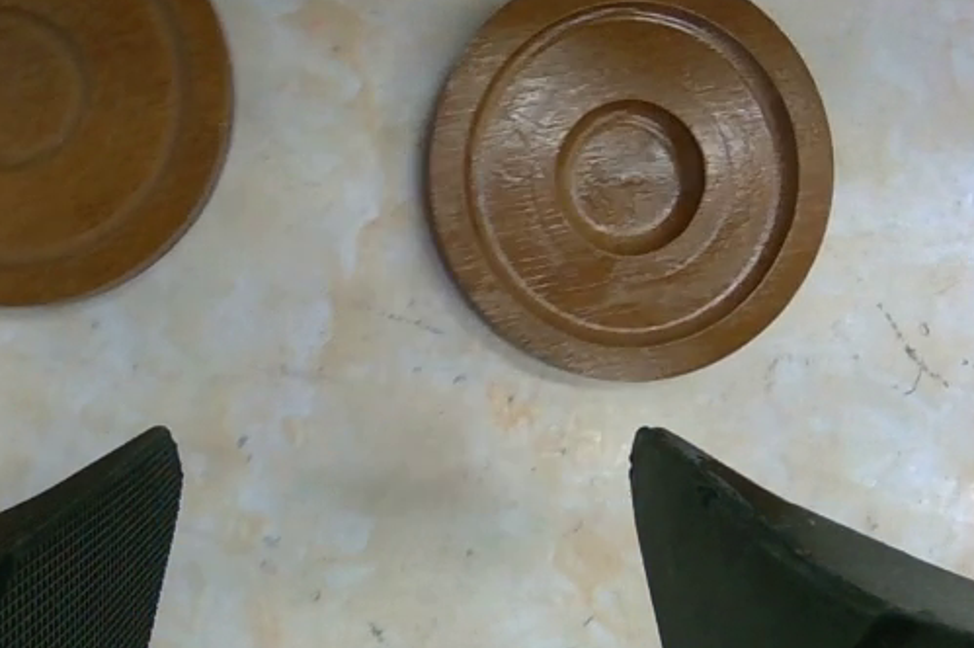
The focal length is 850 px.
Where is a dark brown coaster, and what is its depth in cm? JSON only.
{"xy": [629, 186], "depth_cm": 22.7}
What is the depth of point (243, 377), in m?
0.225
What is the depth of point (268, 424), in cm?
22.6
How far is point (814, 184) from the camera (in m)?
0.228
